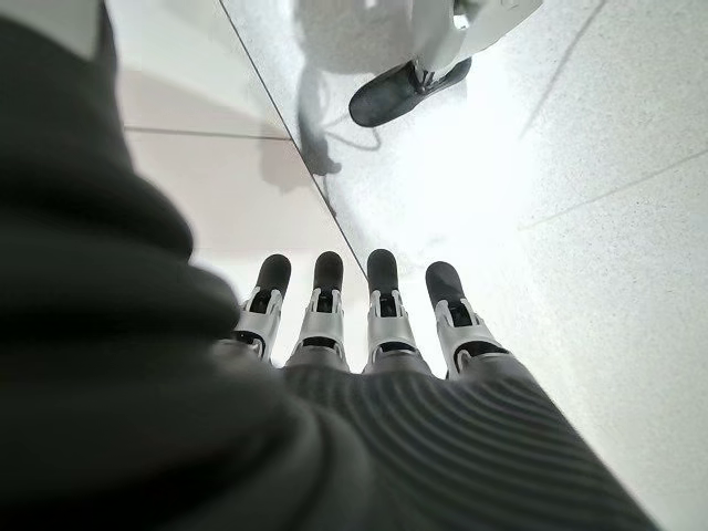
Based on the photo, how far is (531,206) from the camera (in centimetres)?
51.0

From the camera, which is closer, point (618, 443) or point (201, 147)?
point (201, 147)

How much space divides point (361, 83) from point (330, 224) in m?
0.221

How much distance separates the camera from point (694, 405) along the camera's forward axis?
21.97 inches

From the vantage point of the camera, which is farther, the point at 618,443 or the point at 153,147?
the point at 618,443

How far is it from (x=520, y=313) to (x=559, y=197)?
7.77 inches

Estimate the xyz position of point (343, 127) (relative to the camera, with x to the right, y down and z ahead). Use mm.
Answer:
(27, -221, 519)

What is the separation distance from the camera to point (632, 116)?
45.0 cm

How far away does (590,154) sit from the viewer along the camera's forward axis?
18.65 inches

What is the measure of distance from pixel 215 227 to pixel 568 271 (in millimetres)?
557

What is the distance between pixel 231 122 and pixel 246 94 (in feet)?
0.275

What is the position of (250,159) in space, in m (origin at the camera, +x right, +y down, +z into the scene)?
(-0.075, -0.108, 0.326)

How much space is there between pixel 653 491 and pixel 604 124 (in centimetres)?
69.8

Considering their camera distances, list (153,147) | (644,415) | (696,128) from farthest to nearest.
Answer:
(644,415), (696,128), (153,147)

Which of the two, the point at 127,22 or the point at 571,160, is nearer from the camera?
the point at 127,22

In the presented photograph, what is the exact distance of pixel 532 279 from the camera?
21.43 inches

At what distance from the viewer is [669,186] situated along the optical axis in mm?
466

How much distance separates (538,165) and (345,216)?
0.975ft

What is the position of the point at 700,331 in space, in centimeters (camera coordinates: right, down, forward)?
(60.8, 10.2, 52.0)

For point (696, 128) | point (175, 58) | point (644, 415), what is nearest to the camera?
point (175, 58)

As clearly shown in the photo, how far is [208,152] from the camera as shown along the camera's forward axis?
0.857 feet

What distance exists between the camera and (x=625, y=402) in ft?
1.904

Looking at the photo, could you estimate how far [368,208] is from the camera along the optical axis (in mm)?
551
